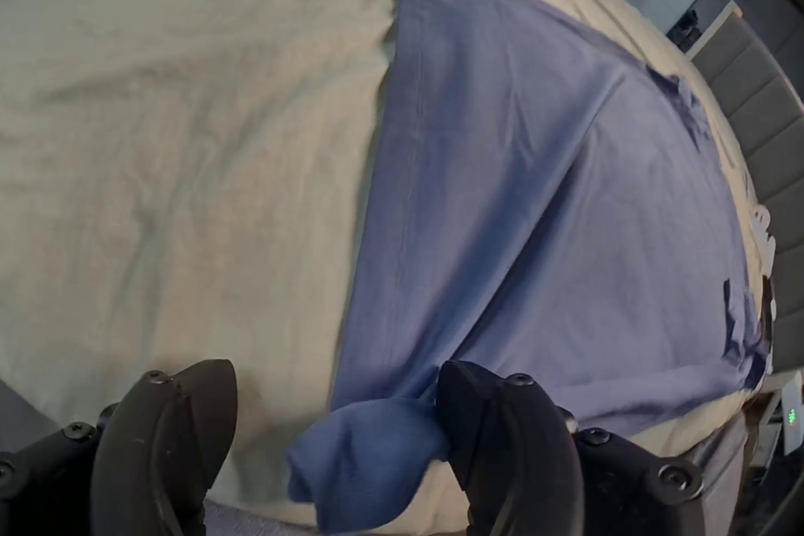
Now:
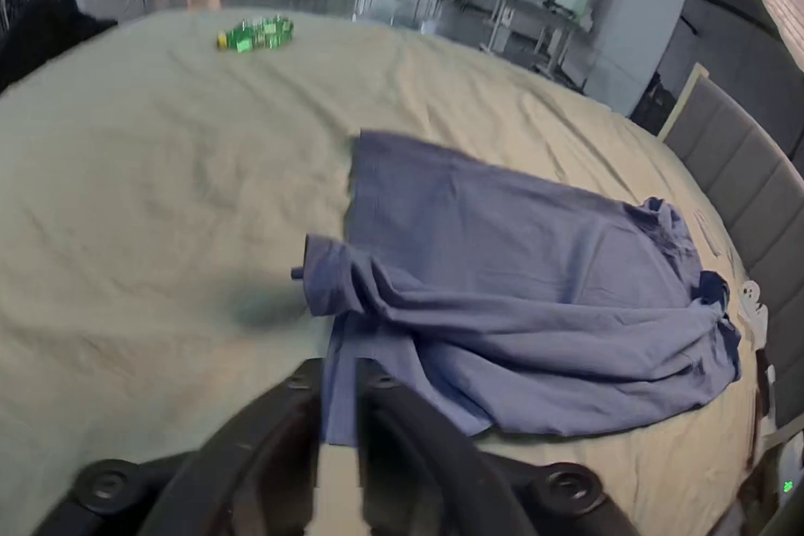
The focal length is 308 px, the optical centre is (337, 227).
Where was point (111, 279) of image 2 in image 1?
[166, 29]
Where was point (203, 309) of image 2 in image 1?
[264, 34]
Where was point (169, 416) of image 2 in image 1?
[226, 111]
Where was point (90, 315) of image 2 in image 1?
[142, 55]
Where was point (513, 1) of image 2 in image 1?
out of view
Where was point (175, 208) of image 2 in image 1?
out of view
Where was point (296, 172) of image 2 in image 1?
out of view
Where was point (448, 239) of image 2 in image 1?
[488, 22]
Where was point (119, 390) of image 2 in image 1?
[169, 100]
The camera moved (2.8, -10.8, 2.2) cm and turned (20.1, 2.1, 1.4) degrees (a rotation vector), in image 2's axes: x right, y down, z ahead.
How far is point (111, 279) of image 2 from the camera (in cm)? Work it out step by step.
Match in image 1: (166, 29)
Lens distortion: too large to triangulate
Depth by eye ≈ 17.6 cm
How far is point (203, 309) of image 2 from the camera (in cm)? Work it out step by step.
Match in image 1: (264, 34)
Lens distortion: too large to triangulate
Depth by eye ≈ 17.6 cm
